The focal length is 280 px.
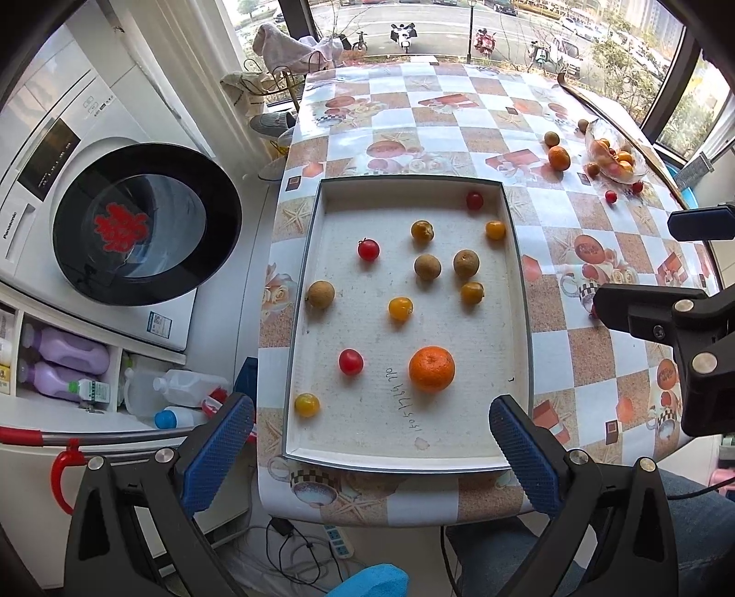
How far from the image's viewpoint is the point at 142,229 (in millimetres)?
433

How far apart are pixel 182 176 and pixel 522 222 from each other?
1.915 feet

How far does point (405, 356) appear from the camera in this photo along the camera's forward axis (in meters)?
0.26

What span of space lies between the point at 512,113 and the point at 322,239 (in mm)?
400

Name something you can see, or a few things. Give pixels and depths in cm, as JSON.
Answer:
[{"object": "tray", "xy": [404, 462], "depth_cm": 22.3}]

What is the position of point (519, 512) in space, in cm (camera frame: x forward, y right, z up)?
(20.0, 14.7, -19.6)

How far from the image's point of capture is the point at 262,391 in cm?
26.9

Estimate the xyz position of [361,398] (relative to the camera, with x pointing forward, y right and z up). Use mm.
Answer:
(250, -8, -77)

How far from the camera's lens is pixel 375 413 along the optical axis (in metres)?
0.24

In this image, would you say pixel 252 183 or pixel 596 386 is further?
pixel 252 183

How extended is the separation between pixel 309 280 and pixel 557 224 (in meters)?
0.30

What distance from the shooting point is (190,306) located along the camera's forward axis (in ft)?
2.91

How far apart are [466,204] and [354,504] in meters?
0.34

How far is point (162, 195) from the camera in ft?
1.96

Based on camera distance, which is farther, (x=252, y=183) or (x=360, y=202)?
(x=252, y=183)

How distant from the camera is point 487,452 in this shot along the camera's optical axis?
0.729 ft

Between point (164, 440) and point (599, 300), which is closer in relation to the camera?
point (599, 300)

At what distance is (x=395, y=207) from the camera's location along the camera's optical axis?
30.8 centimetres
